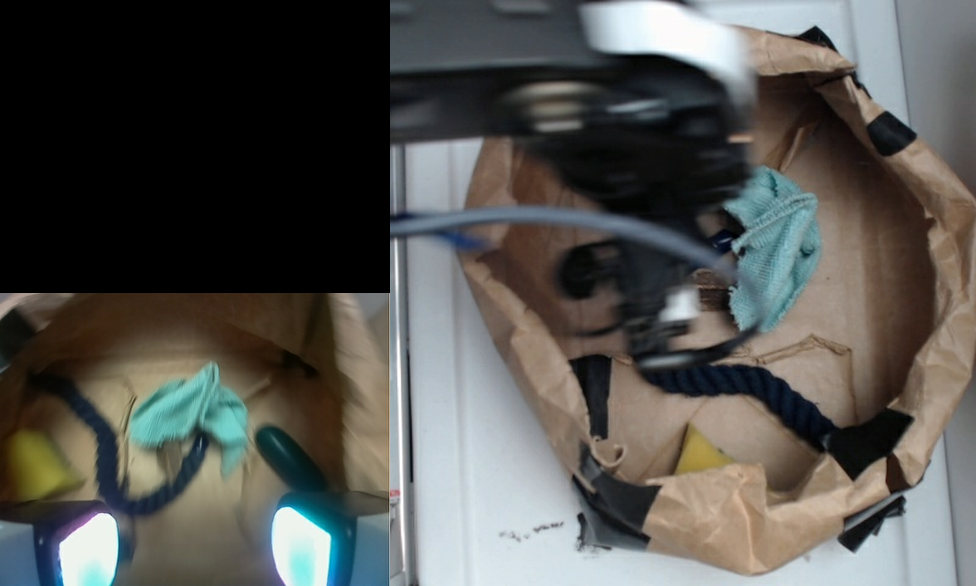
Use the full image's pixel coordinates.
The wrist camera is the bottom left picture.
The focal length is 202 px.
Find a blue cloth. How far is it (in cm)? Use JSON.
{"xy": [192, 412], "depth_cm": 14.9}
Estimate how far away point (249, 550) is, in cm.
16.7
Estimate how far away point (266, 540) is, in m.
0.168
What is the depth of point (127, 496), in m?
0.166
